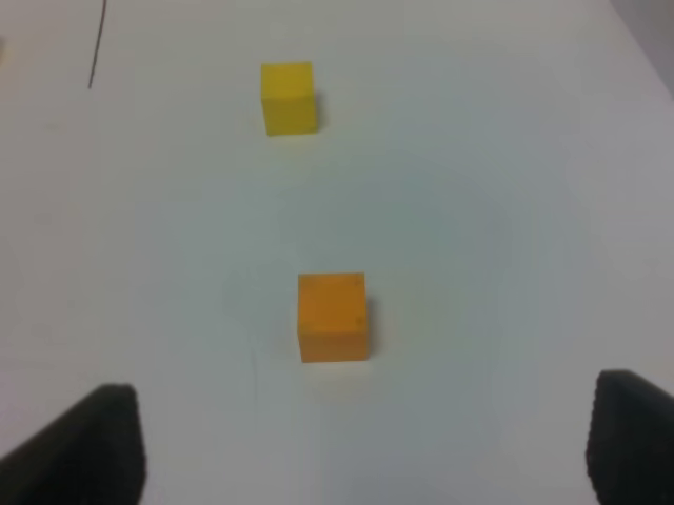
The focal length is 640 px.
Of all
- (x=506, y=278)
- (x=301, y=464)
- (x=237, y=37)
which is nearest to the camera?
(x=301, y=464)

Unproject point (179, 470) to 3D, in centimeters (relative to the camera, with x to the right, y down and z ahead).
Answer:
(-8.7, 11.9, 35.3)

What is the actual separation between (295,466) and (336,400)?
0.045 m

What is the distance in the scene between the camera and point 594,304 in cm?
42.3

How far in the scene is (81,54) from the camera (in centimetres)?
58.1

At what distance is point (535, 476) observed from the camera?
0.354 metres

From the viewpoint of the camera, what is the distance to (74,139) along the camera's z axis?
0.513 metres

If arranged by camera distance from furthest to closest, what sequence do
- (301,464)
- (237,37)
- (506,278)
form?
(237,37), (506,278), (301,464)

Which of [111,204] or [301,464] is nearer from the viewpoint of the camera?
[301,464]

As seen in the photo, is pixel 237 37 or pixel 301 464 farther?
pixel 237 37

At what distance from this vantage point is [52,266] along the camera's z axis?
437 millimetres

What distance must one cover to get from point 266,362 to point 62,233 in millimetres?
181

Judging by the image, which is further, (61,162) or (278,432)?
(61,162)

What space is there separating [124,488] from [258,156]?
413 millimetres

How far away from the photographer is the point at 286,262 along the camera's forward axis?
44.1 cm

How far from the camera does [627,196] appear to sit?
0.482m

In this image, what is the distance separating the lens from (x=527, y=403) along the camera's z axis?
1.247 feet

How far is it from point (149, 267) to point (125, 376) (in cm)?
8.1

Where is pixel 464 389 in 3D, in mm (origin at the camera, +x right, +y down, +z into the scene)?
(75, 82, 385)

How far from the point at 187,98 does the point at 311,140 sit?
11.7 centimetres

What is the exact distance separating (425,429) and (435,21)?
41.3 centimetres

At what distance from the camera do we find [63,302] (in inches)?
16.51

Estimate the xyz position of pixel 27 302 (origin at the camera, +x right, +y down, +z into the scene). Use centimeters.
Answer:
(-20.1, 3.2, 41.9)
